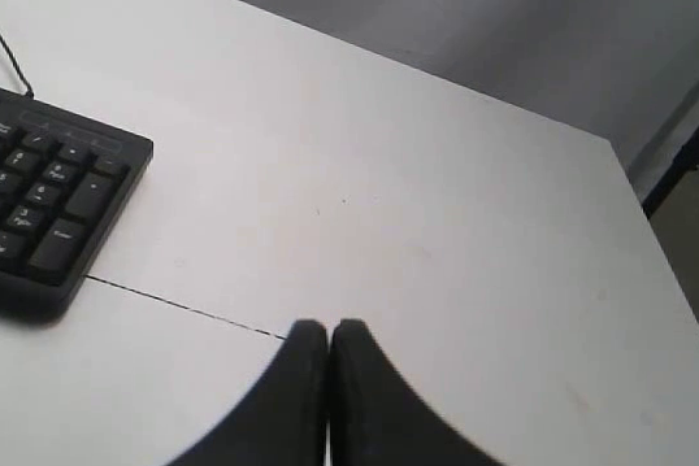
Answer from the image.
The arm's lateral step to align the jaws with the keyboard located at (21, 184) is 0.145 m left.
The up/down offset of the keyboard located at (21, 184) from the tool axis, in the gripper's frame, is 0.021 m down.
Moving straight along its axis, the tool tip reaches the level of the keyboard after 0.204 m.
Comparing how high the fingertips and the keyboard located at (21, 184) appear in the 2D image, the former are lower.
